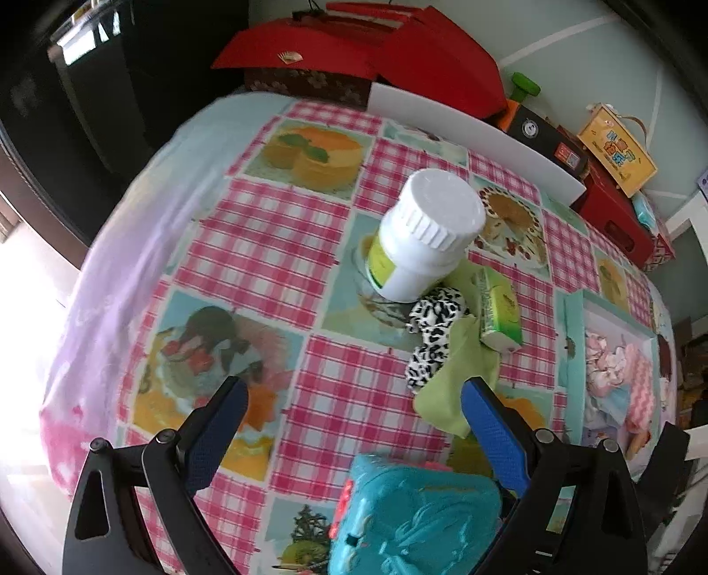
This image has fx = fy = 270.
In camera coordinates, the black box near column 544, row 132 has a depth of 28.0 cm.
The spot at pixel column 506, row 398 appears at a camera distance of 20.2 cm.
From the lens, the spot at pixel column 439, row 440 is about 18.5 cm away.
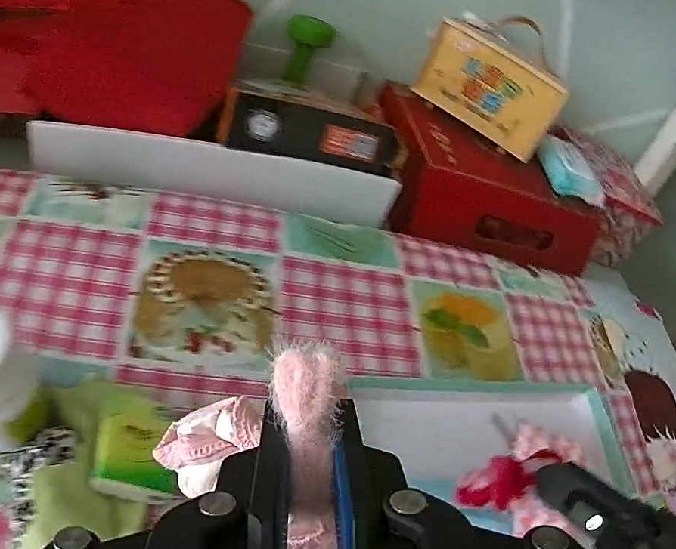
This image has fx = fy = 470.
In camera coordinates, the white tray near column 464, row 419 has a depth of 36.2 cm.
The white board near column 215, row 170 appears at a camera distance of 45.4 cm.
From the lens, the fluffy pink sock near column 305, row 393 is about 10.3 cm away.
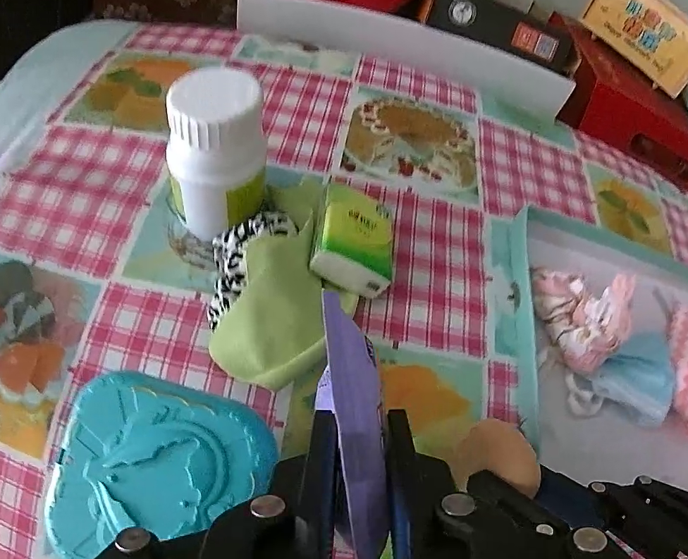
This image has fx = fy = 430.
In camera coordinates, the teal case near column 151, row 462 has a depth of 12.5 cm.
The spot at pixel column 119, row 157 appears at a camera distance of 29.1 cm.
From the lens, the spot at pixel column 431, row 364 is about 25.4 cm away.
